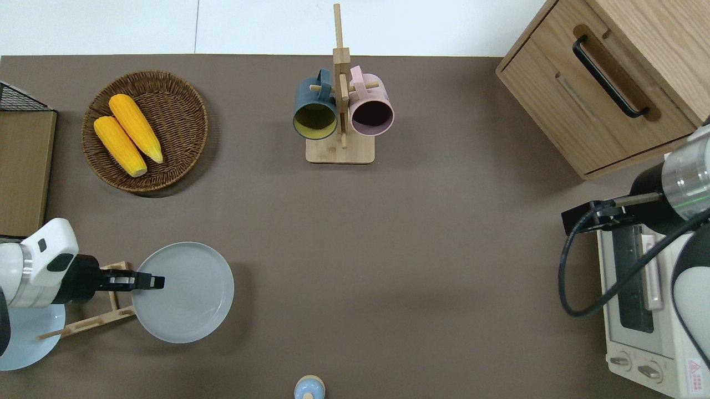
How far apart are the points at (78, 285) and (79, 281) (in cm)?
0.6
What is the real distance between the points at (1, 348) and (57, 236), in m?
0.144
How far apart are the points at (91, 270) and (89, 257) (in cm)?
2.6
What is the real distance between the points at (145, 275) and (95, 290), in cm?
7.3
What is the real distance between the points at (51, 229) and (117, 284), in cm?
12.5
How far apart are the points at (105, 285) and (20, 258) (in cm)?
11.6
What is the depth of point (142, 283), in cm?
62.6
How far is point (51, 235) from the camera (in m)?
0.520
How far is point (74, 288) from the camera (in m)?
0.553
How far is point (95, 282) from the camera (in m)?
0.575
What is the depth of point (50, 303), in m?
0.551
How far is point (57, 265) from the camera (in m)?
0.513
